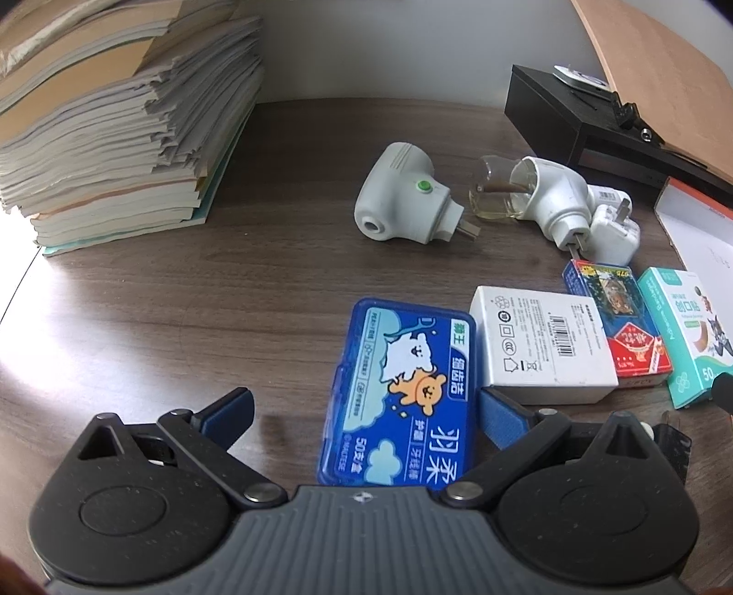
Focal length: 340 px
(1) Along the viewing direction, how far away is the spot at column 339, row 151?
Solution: approximately 11.7in
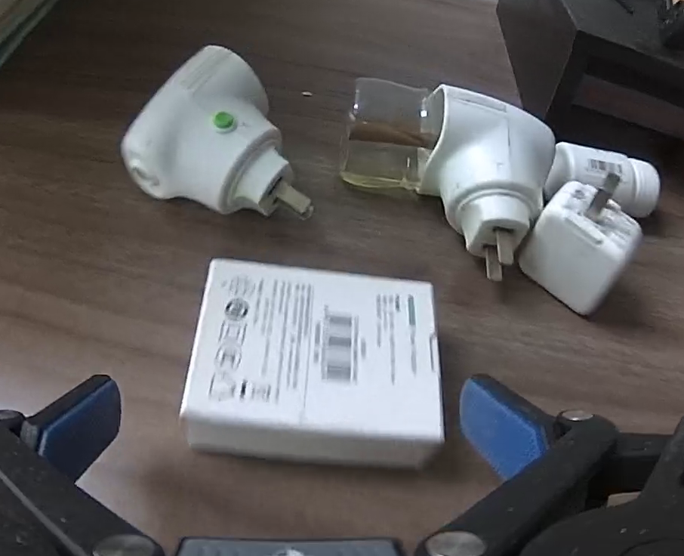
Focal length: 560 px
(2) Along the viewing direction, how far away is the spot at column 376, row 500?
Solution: approximately 6.5in
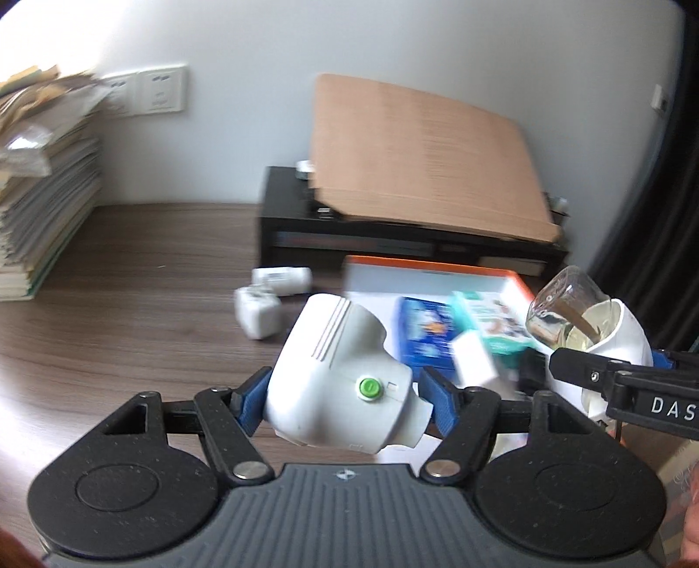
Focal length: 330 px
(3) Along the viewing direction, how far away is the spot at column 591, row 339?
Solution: approximately 5.4in
